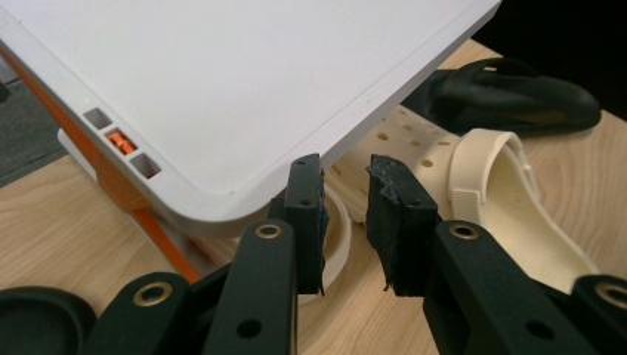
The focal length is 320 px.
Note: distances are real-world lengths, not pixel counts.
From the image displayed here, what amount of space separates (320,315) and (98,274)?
16.9cm

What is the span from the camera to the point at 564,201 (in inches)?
13.14

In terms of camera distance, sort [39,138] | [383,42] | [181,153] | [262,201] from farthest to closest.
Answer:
[39,138]
[383,42]
[181,153]
[262,201]

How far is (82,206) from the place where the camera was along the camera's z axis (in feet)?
0.876

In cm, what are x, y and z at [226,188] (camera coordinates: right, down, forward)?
(-2.6, 0.3, 9.6)

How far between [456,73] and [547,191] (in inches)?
6.28

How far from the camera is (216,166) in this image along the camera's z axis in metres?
0.104

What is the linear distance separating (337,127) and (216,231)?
0.164 feet

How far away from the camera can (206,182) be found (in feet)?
0.326

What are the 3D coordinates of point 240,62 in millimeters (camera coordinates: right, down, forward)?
(-31, -48, 134)

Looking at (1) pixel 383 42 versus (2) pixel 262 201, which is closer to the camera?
(2) pixel 262 201

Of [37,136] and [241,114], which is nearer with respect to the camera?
[241,114]

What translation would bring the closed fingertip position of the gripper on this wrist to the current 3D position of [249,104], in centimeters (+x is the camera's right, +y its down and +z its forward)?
(-3.4, -3.0, 1.0)

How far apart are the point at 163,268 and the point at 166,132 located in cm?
17.4

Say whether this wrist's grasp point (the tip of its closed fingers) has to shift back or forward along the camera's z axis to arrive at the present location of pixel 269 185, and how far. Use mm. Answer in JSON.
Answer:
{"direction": "back", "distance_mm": 25}

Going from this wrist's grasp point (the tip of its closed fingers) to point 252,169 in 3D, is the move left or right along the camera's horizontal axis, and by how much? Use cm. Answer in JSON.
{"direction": "left", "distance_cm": 2.9}

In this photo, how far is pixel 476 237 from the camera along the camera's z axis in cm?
7.0

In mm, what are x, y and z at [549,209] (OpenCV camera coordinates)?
(241, 32, 326)

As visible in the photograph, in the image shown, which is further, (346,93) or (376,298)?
(376,298)

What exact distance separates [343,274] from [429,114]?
0.205 metres

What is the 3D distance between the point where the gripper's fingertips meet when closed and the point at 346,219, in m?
0.110

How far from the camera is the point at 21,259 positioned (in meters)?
0.238

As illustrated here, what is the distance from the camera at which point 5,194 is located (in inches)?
10.42

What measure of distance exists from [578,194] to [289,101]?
0.368 meters

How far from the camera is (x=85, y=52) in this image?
12.6 cm

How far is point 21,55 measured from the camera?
11.8 centimetres

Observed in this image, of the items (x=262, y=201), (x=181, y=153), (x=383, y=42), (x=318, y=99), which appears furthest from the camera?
(x=383, y=42)
